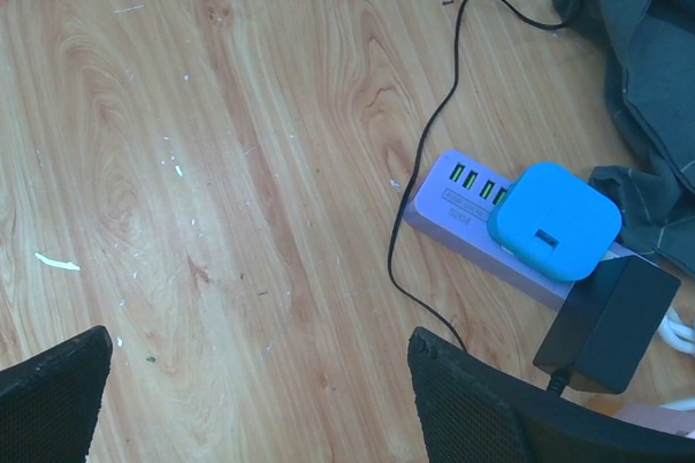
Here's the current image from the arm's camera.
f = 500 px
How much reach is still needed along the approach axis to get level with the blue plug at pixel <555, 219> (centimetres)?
Estimated 13.3 centimetres.
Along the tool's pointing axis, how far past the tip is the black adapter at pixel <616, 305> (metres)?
0.074 metres along the approach axis.
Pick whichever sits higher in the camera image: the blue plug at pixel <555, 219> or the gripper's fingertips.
In the camera image, the blue plug at pixel <555, 219> appears higher than the gripper's fingertips.
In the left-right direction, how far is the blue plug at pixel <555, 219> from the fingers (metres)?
Just about 0.171 metres right.
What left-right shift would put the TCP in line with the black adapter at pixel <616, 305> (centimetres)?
I'd say 18.5 centimetres right.
